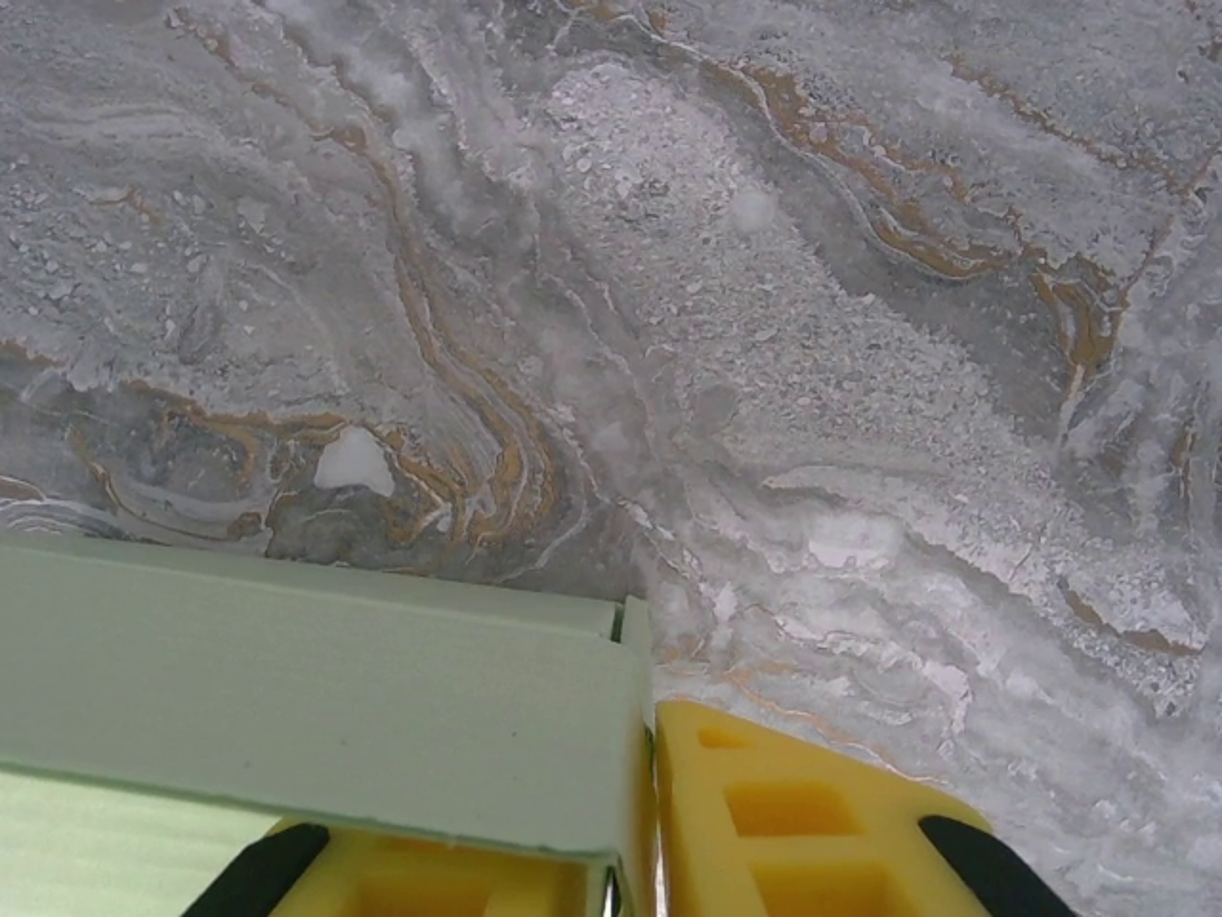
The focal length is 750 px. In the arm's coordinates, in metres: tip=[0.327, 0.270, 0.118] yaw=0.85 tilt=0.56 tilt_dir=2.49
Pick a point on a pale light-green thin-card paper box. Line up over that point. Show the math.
Pale light-green thin-card paper box: at (325, 688)
Going straight down, the gripper lands at: (636, 645)
Gap right in the picture ~ -0.031 m
Gap up in the picture ~ 0.010 m, after correcting for the viewing angle (in raw pixels, the point is below the landing spot)
Picture right, in the arm's axes = (cos(yaw), sin(yaw)) = (cos(0.85), sin(0.85)) = (0.660, 0.751)
Picture up, in the arm's axes = (-sin(yaw), cos(yaw)) = (-0.751, 0.660)
Move = gap right * picture right + gap up * picture up = -0.031 * (0.660, 0.751) + 0.010 * (-0.751, 0.660) = (-0.028, -0.017) m
Target = tip + move = (0.327, 0.270) + (-0.028, -0.017) = (0.299, 0.253) m
Distance to move = sqrt((-0.028)**2 + (-0.017)**2) = 0.033 m
Lined up to begin with (within 0.02 m)? 0.033 >= 0.02, so no
